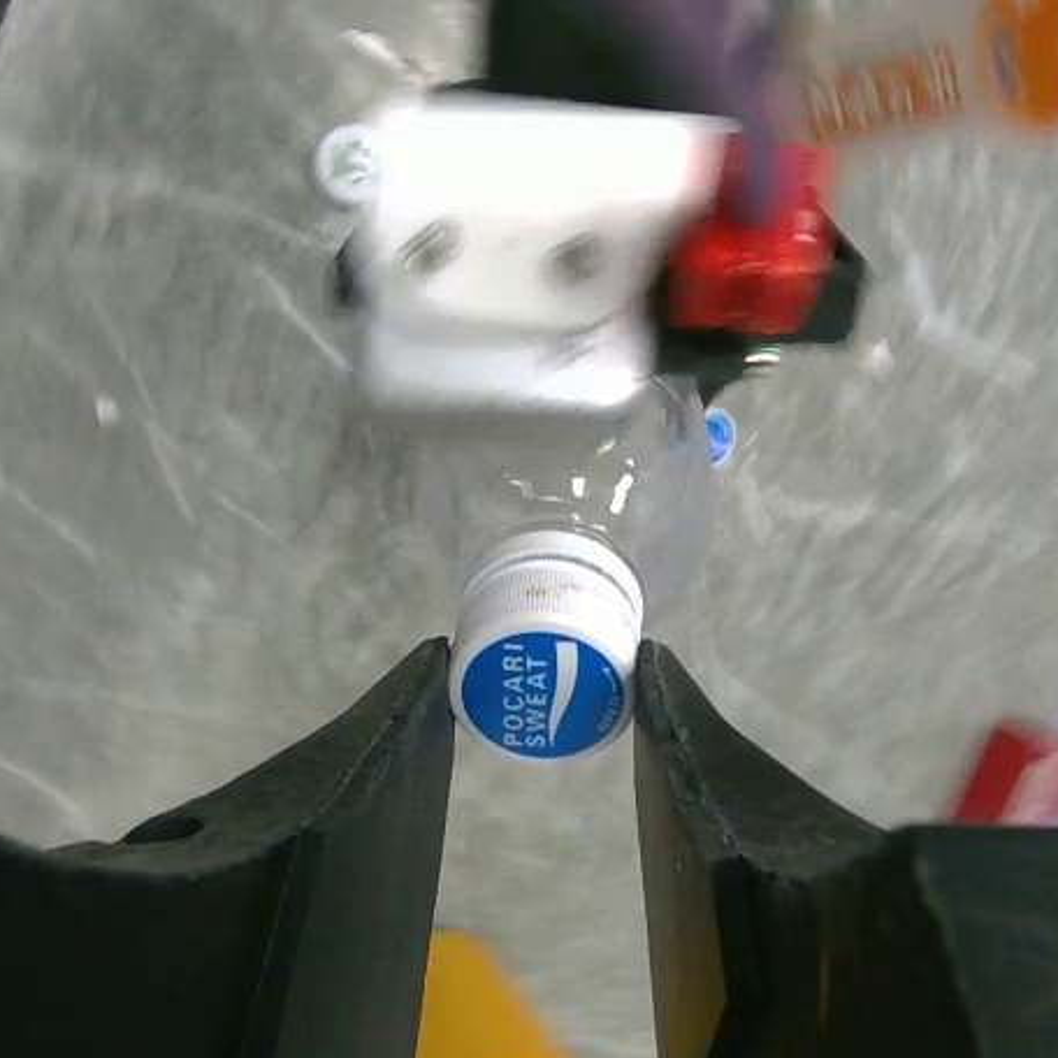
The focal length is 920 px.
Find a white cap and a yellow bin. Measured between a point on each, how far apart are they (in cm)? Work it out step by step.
White cap: pixel (553, 602), depth ≈ 13.7 cm
Yellow bin: pixel (481, 1033), depth ≈ 39.2 cm
Offset in the image plane ≈ 20.4 cm
Depth offset = 39.2 − 13.7 = 25.5 cm
Distance = √(offset in the image plane² + depth offset²) = √(20.4² + 25.5²) = 32.7 cm
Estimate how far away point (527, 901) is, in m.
0.500
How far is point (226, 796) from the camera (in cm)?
8.6
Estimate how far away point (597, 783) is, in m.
0.499
